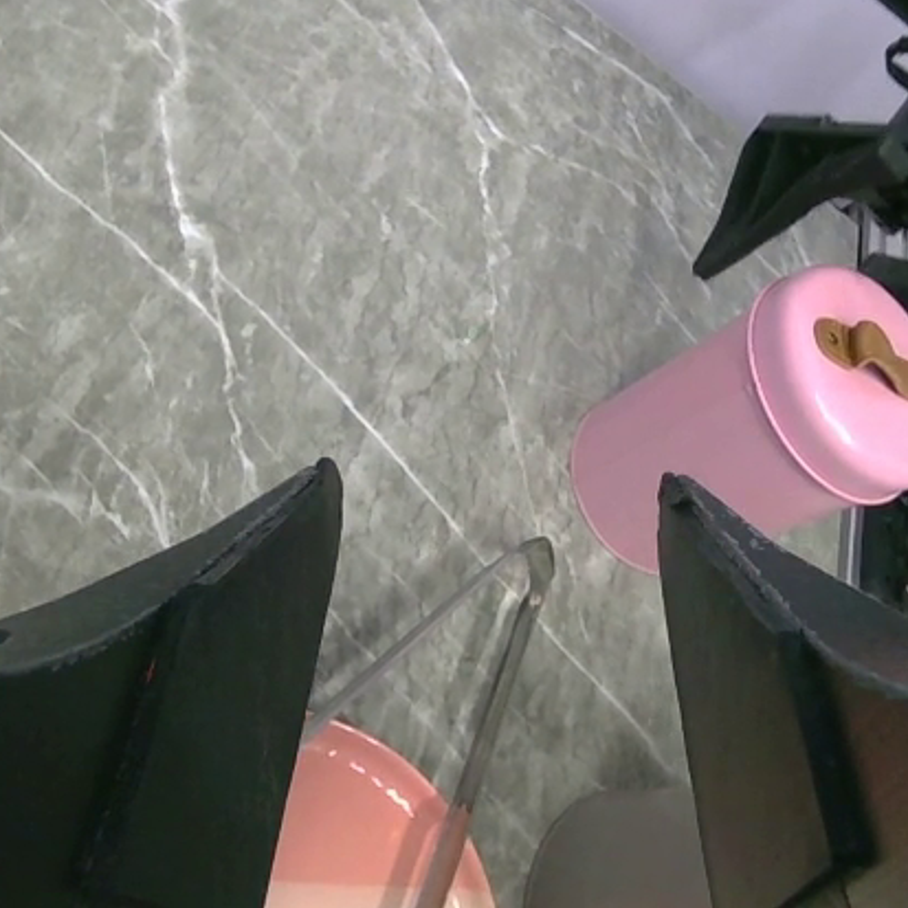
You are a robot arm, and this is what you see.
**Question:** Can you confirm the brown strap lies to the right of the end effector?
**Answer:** yes

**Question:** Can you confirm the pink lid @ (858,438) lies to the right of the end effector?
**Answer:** yes

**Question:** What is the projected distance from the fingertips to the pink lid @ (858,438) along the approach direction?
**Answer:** ~123 millimeters

